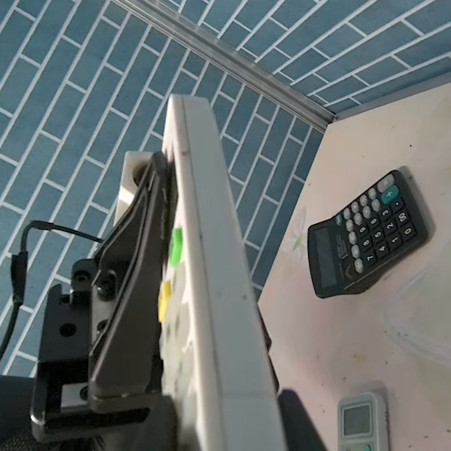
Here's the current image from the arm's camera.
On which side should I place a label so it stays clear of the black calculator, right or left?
left
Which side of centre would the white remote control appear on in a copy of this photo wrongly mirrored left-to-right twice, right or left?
right
